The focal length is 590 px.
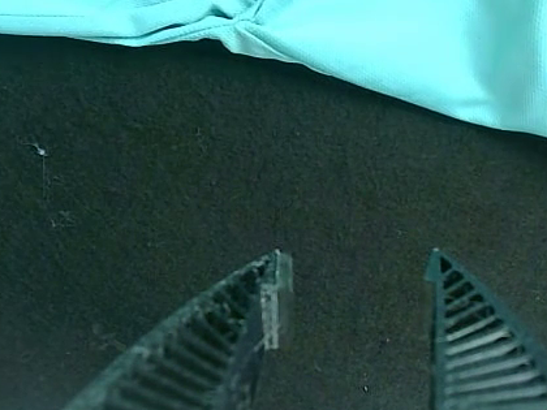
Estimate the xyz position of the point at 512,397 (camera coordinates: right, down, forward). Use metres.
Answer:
(0.036, 0.029, 0.089)

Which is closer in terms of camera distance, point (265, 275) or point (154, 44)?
point (265, 275)

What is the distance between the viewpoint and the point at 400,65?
241 mm

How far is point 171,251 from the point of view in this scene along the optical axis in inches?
10.89

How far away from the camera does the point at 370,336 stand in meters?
0.281

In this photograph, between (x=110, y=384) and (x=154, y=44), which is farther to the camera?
(x=154, y=44)

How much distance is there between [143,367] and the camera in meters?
0.096

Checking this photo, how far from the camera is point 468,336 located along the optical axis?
10.2 centimetres

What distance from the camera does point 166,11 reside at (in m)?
0.241

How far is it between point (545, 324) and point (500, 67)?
12.5cm

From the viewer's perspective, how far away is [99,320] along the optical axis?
0.286 metres

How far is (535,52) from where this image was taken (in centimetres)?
22.2

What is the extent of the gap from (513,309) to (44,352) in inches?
8.71

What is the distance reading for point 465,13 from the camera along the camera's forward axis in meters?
0.233

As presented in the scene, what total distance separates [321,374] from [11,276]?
15.1 cm

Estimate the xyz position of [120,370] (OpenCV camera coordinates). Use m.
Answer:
(-0.024, 0.026, 0.095)

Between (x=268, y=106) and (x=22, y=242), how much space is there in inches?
5.08

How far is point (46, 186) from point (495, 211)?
0.203 m

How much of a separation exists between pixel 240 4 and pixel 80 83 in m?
0.079

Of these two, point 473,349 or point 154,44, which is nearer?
point 473,349

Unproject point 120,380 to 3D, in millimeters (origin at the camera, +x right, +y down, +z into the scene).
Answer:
(-23, 27, 94)
